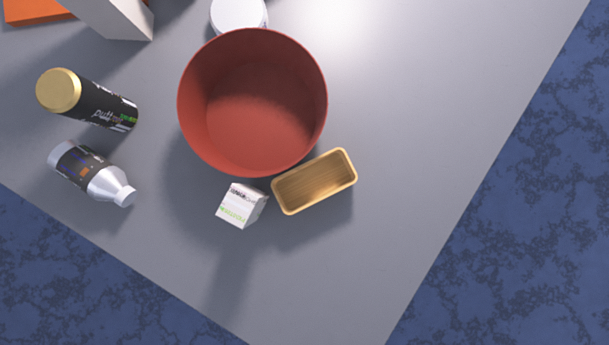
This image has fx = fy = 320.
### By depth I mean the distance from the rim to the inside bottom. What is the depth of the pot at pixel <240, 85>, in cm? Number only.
8.2

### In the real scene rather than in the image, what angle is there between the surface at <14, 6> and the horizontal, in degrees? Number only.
0

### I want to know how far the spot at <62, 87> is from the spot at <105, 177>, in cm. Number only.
13.0

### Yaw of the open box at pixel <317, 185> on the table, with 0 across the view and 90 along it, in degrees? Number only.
27

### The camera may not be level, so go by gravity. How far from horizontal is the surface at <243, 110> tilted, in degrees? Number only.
0

